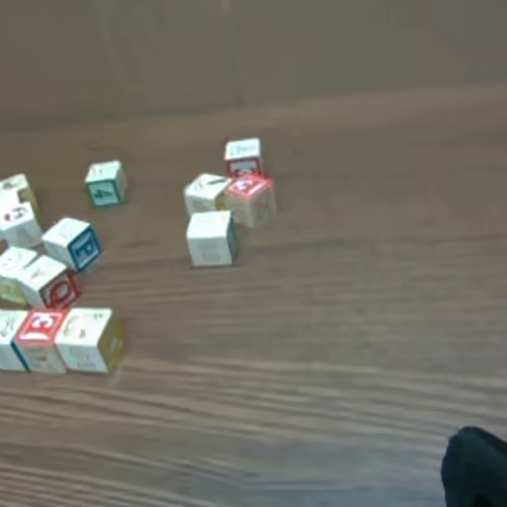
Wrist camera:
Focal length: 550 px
[request] Before the grasp: does the cow cube seen at (91, 341) fit within a 2 cm grip aperture? Yes or no?
[reply] no
[request] If I drew a straight line from the red-faced cube seen at (34, 339) to the cow cube seen at (91, 341), how long would it be? Measure in cm.
[reply] around 4.0 cm
